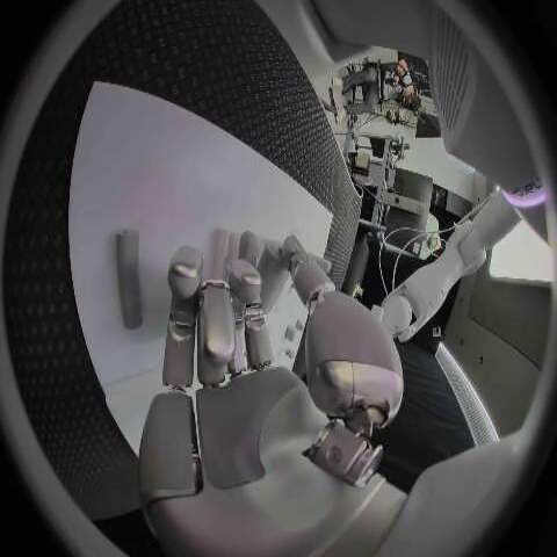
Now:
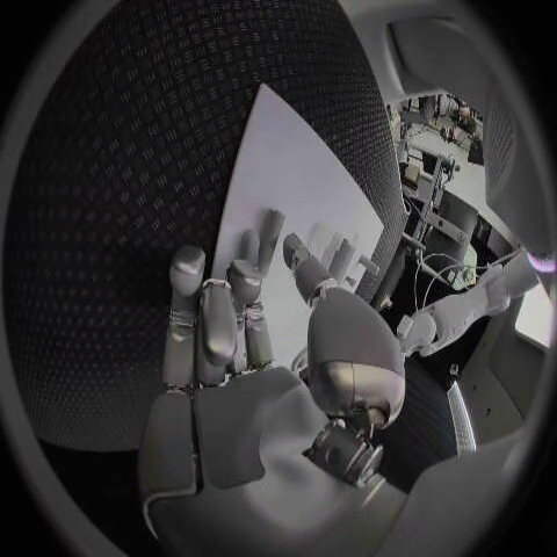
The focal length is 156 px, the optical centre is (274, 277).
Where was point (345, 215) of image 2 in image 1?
[268, 213]
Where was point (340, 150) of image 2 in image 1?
[240, 130]
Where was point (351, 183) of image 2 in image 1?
[268, 171]
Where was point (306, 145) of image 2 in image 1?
[176, 135]
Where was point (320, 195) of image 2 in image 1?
[216, 196]
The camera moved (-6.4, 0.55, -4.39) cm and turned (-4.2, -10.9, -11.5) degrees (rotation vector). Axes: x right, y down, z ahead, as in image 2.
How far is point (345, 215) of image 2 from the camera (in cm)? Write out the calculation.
Same point in image 1: (268, 213)
Lens distortion: too large to triangulate
Depth: about 20.4 cm
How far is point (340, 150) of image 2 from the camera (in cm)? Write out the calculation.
Same point in image 1: (240, 130)
Lens distortion: too large to triangulate
Depth: about 15.0 cm
